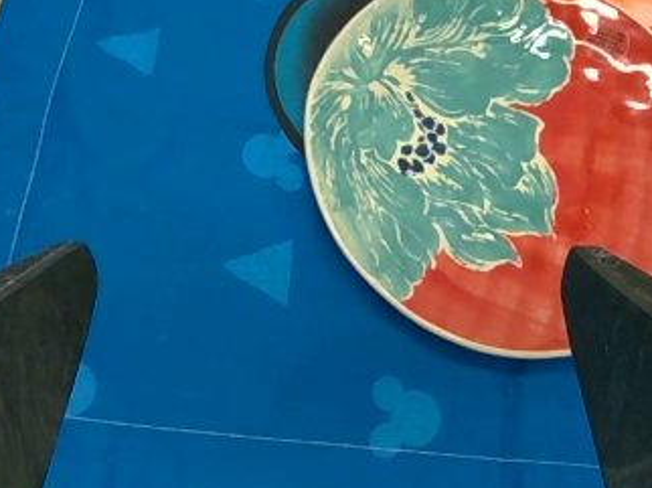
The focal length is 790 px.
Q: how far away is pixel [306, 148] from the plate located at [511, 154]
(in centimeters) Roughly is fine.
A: 11 cm
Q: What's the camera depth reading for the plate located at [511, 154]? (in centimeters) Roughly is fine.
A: 41 cm
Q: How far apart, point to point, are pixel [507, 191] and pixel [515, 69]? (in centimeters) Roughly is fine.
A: 7 cm
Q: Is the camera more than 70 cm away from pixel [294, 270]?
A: No
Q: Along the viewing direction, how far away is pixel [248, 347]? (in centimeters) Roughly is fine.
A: 38 cm
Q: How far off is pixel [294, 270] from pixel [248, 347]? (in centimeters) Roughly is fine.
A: 4 cm
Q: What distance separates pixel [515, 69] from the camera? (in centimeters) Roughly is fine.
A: 42 cm
